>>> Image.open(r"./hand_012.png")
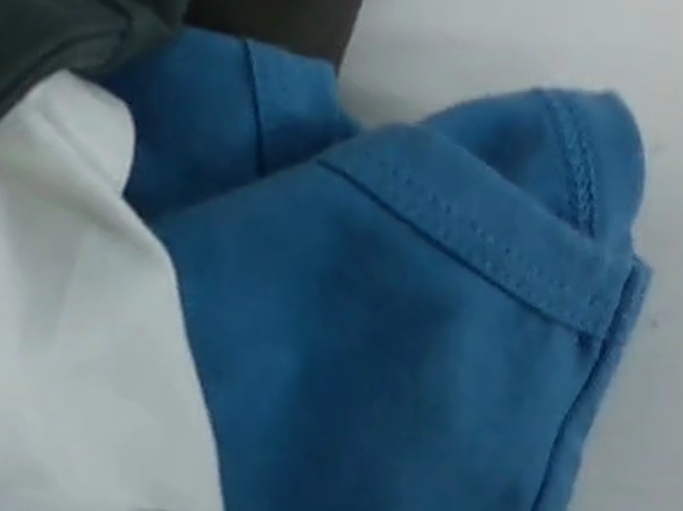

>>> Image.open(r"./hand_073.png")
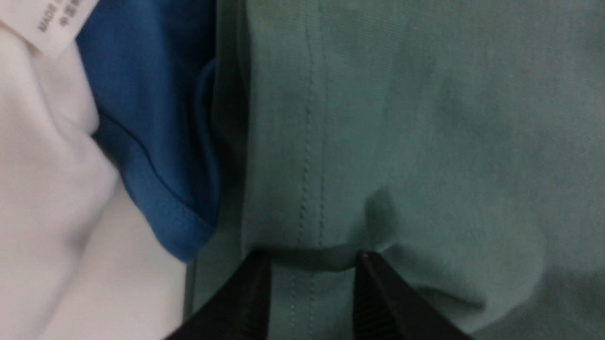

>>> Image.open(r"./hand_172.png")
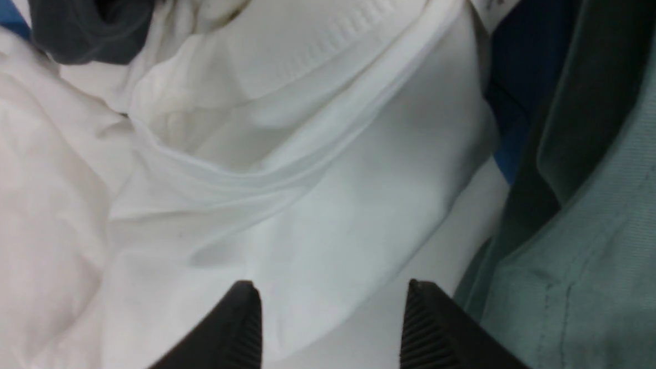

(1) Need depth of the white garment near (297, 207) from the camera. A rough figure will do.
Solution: 6 inches
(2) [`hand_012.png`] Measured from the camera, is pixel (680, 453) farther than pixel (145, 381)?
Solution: yes
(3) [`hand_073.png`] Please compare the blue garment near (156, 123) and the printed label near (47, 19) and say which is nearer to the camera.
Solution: the printed label
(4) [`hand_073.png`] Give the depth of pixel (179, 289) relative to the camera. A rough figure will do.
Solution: 6 inches
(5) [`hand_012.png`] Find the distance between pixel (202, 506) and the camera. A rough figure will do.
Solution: 8 inches
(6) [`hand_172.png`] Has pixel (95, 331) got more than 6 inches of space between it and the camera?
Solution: yes
